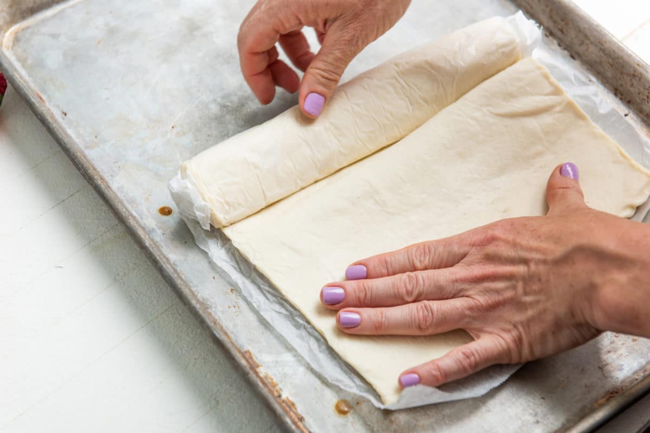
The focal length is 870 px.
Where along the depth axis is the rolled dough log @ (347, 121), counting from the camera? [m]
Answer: 0.580 m
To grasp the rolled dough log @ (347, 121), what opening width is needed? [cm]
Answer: 4.5 cm
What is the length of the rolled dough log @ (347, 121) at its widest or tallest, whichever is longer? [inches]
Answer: 9.3 in
